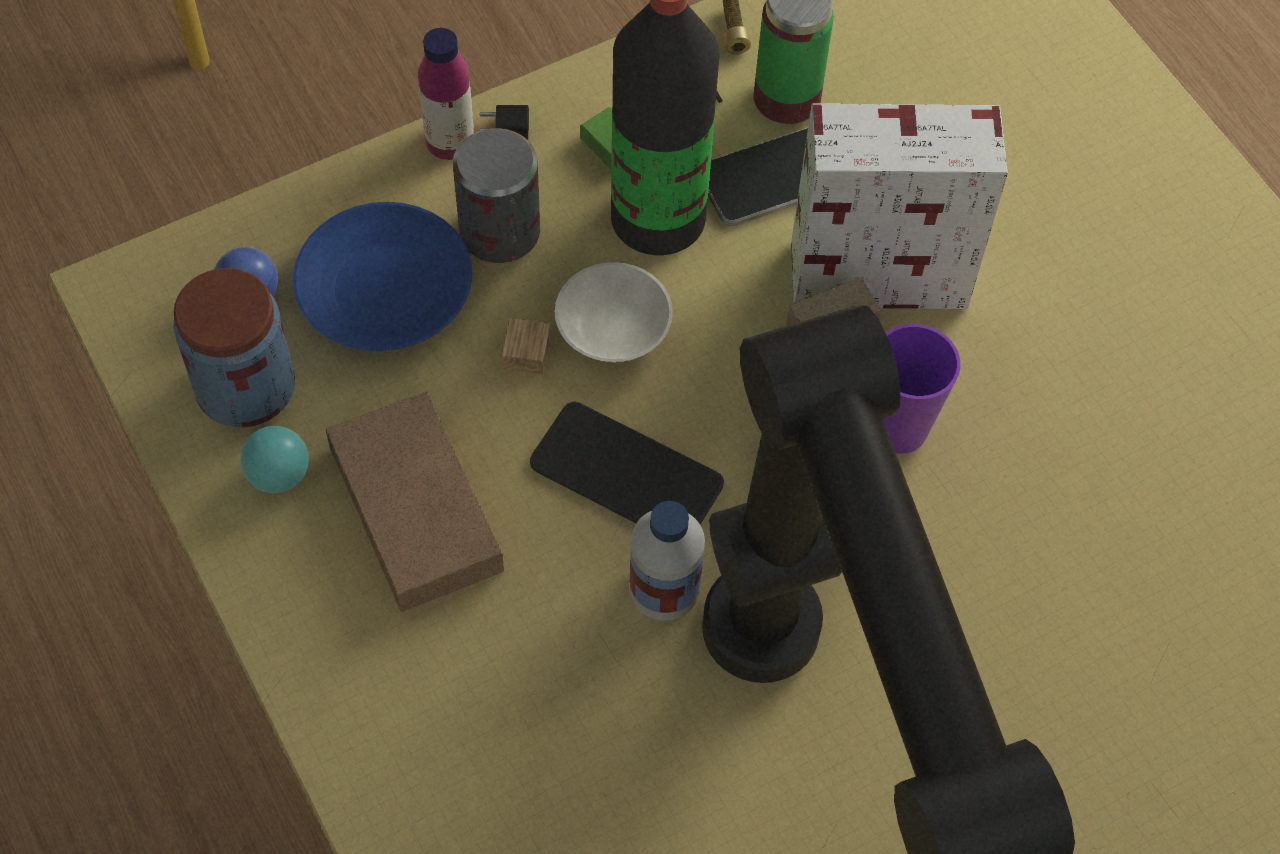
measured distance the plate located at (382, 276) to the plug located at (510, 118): 0.20 meters
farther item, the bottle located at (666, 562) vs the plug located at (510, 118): the plug
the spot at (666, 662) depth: 1.67 meters
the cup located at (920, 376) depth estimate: 1.76 meters
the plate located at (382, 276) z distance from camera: 1.85 meters
